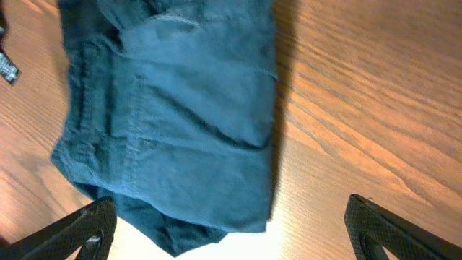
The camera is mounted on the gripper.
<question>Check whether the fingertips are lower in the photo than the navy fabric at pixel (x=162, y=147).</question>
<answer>Yes.</answer>
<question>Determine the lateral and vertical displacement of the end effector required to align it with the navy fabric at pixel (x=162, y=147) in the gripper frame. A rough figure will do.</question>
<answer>Left by 7 centimeters and down by 4 centimeters.</answer>
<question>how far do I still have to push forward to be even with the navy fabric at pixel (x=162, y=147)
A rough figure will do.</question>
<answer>Roughly 13 centimeters.</answer>
